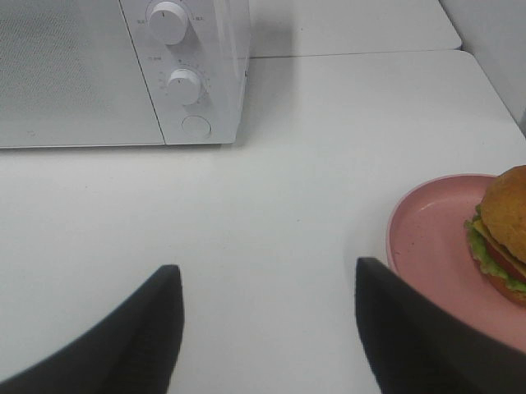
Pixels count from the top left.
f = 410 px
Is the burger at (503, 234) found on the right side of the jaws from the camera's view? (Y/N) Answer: Y.
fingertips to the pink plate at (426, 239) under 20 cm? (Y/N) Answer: N.
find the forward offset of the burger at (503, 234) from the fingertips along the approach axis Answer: 20 cm.
